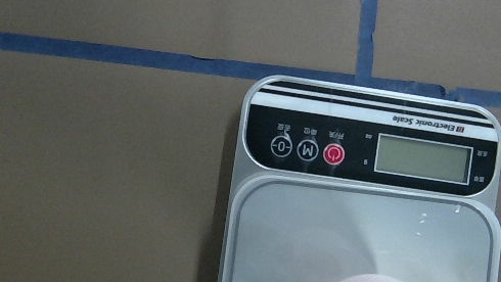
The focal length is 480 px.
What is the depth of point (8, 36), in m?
0.270
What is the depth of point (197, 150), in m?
0.276
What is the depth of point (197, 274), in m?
0.275
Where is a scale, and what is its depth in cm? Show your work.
Location: (358, 181)
Edges: (225, 237), (496, 275)
Span in pixels = √((496 - 225)² + (275 - 237)²) = 274 px
True span ≈ 14.4 cm
Distance = focal length · true span / span in pixels = 480 · 14.4 / 274 = 25.2 cm
